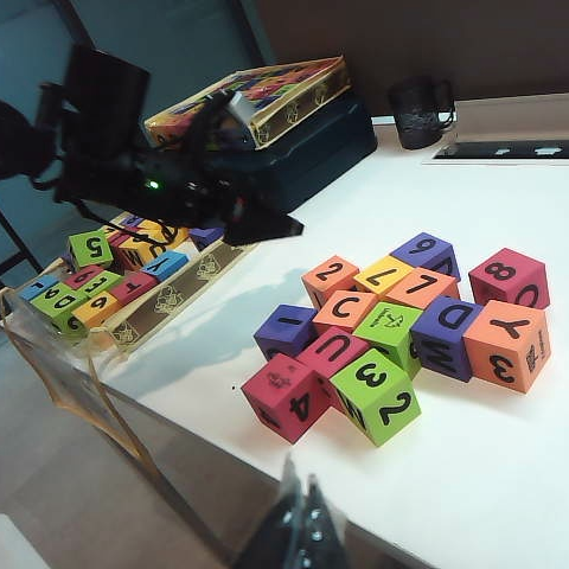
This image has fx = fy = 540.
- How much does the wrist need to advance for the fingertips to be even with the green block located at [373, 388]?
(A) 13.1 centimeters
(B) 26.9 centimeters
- (B) 26.9 centimeters
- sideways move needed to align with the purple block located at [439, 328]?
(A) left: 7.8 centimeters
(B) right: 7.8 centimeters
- (B) right: 7.8 centimeters
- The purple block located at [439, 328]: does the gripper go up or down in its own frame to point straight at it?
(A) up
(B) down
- (B) down
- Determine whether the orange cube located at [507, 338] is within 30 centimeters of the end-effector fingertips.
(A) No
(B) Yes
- (A) No
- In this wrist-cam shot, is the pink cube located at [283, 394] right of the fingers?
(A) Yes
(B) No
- (B) No
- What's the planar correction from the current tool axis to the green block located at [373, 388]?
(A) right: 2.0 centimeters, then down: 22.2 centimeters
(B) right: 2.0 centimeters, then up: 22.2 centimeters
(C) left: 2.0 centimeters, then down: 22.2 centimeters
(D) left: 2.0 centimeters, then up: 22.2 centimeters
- (A) right: 2.0 centimeters, then down: 22.2 centimeters
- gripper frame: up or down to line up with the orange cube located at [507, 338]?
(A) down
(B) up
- (A) down
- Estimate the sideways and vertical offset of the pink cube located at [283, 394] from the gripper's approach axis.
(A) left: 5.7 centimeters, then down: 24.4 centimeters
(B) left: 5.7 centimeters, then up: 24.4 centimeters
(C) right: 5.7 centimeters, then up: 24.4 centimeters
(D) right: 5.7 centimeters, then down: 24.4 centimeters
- (A) left: 5.7 centimeters, then down: 24.4 centimeters
